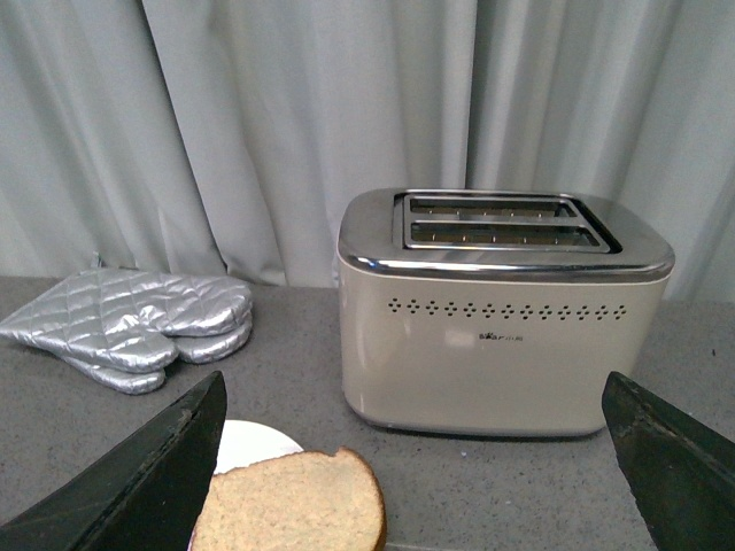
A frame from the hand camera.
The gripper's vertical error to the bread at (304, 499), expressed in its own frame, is 23.1 centimetres down.
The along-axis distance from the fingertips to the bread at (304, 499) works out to 12.8 centimetres.
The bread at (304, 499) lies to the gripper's left.
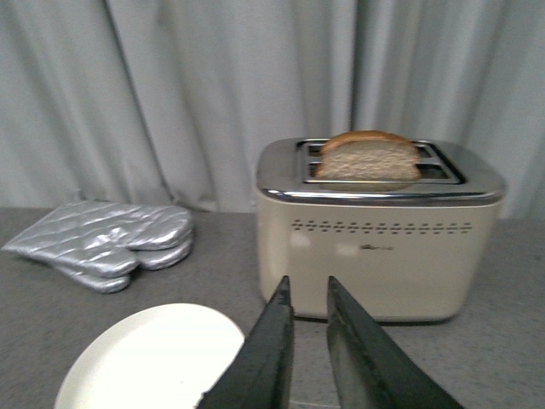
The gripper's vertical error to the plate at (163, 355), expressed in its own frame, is 25.7 centimetres down.
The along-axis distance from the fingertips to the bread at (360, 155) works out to 23.4 centimetres.
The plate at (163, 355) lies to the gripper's left.
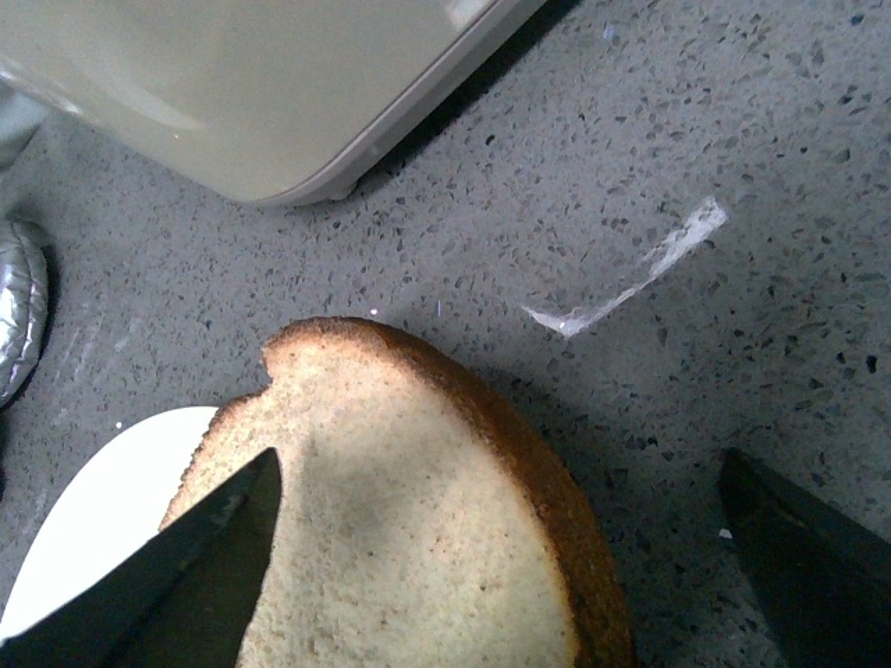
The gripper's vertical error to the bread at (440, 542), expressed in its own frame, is 0.3 centimetres down.
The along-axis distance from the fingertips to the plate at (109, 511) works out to 5.1 centimetres.
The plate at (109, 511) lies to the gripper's left.
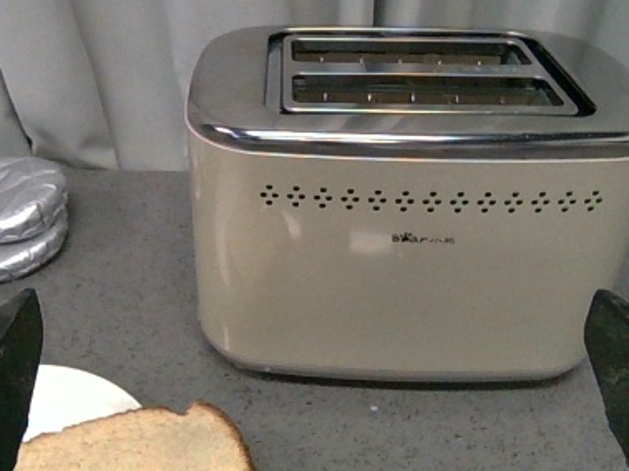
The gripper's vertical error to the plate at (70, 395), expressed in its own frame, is 24.4 centimetres down.
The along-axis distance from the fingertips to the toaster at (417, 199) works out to 19.6 centimetres.
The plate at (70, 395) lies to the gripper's left.
